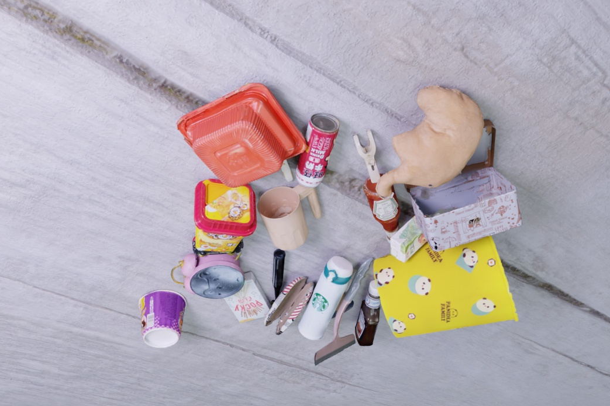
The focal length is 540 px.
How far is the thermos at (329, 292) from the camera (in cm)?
123.8
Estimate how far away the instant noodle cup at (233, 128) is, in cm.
90.3
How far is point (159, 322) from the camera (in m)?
1.19
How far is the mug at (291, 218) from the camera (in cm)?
106.1
